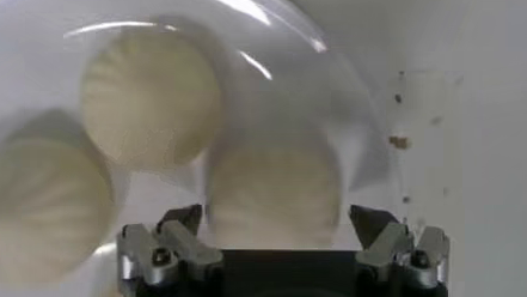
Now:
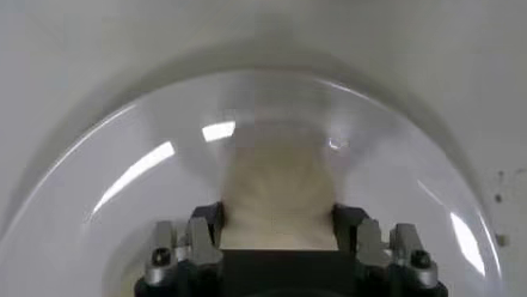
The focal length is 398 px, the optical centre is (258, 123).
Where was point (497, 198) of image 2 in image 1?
[397, 98]
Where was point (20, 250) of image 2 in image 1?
out of view
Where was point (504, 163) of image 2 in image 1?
[405, 63]
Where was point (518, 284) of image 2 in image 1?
[420, 189]
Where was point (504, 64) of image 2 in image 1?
out of view
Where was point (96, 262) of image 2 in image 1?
out of view
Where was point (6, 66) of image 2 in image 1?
out of view
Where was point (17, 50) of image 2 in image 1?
out of view
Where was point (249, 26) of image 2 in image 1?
out of view
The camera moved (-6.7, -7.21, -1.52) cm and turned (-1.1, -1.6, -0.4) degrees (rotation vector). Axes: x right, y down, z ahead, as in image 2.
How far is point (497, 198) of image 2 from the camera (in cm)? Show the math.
Match in image 1: (397, 98)
Lens distortion: small
Without the rotation = (397, 98) rotated by (1.1, 1.6, 0.4) degrees = (410, 91)
Disparity in y = 91 − 198 = -107 px
Pixels from centre = 91 − 123 = -32 px
Depth = (focal length × move down − pixels from centre × move ahead) / disparity = (398 × (-7.21) − (-32) × (-1.52)) / (-107) = (-2869.58 − 48.64) / (-107) = -2918.22 / (-107) = 27.3 cm
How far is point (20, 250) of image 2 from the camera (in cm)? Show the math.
Match in image 1: out of view, so can't triangulate
Depth by eye ≈ 22.0 cm
